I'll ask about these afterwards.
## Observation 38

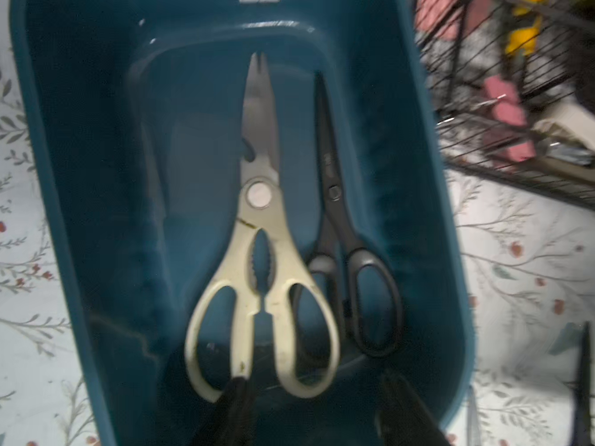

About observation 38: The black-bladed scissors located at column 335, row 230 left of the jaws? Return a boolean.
False

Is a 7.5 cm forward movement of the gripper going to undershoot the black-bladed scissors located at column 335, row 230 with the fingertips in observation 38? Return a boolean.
True

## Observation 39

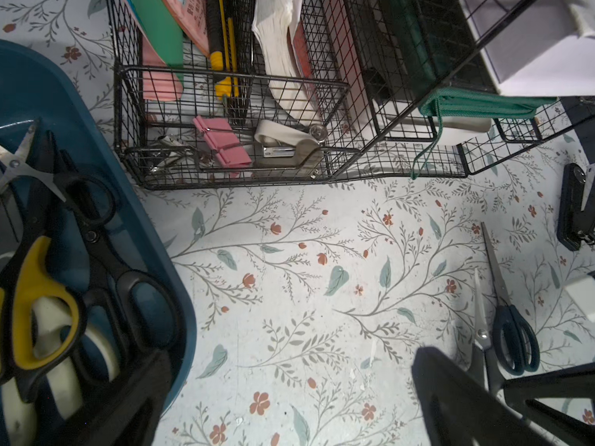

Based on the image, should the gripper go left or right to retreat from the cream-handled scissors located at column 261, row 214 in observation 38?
Right

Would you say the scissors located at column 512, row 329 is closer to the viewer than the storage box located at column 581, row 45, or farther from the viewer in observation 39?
Farther

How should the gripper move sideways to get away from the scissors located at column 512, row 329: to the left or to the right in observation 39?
Left

